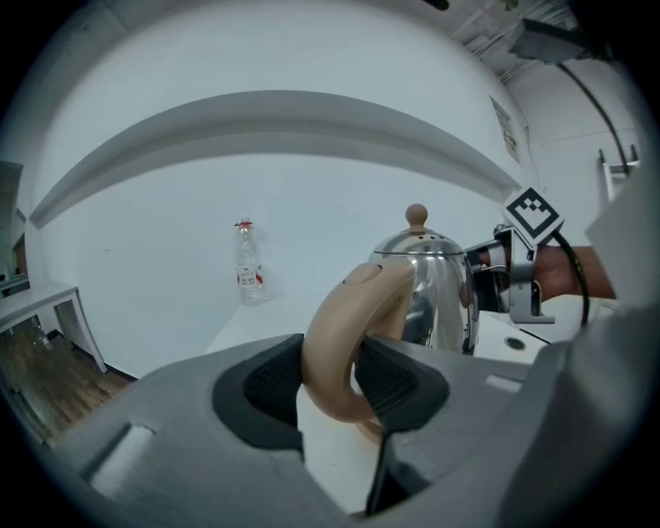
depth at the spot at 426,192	66cm.
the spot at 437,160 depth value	65cm.
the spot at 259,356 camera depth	6cm.
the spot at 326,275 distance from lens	62cm.
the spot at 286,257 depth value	58cm.
